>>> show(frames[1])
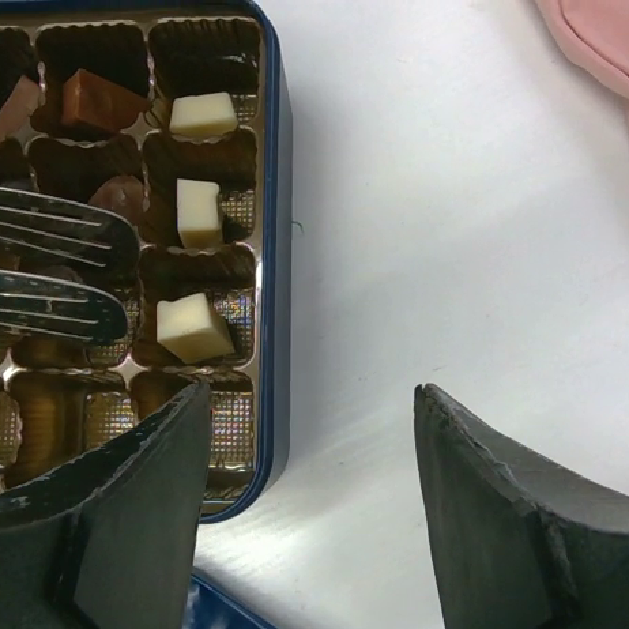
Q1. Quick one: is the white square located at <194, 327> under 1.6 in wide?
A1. yes

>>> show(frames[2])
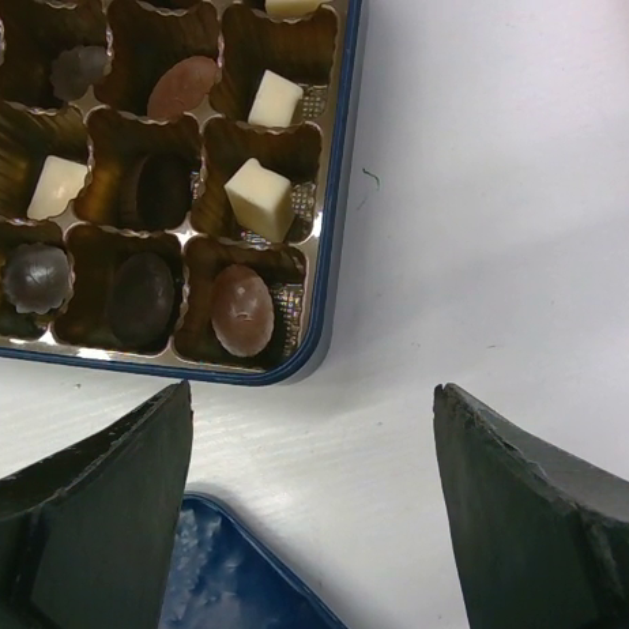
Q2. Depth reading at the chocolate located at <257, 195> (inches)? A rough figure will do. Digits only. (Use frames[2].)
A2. 8

